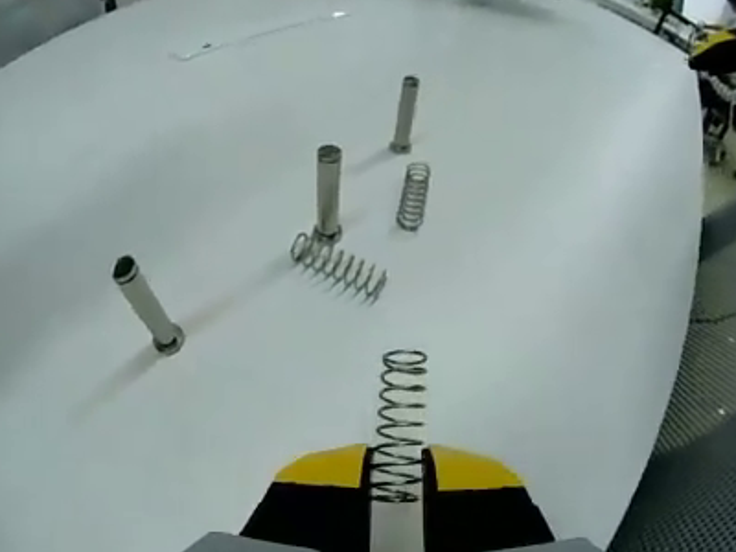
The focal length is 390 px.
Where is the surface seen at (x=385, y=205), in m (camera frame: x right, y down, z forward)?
(0.011, -0.045, 0.245)

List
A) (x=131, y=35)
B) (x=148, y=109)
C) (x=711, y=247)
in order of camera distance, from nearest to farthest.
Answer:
(x=711, y=247), (x=148, y=109), (x=131, y=35)

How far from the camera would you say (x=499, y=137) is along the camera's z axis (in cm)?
31.2

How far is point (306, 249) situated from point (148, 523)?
0.164 meters

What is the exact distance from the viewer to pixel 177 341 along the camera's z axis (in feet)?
0.568

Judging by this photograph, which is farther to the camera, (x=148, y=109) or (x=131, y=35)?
(x=131, y=35)

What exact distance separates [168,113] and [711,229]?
1.756 feet

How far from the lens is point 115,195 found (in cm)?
23.7

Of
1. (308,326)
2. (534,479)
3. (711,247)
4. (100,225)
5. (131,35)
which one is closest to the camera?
(534,479)

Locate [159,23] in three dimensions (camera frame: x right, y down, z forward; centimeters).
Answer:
(-39.1, -44.8, 51.9)

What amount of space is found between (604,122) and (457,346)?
1.205 ft

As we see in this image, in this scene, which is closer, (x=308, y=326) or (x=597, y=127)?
(x=308, y=326)

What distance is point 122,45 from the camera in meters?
0.454

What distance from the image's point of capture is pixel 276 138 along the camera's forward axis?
0.931 feet

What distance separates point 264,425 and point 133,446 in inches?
2.58

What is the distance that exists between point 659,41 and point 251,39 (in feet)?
5.403

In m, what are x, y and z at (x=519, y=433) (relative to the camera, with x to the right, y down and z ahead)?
(0.069, 0.074, 0.160)

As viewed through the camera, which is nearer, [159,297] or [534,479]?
[534,479]

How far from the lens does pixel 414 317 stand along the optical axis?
0.196 m

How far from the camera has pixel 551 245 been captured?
0.235 meters

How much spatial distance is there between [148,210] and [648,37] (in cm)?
175.1

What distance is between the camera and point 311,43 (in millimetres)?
426

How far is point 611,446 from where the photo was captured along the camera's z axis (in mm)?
154
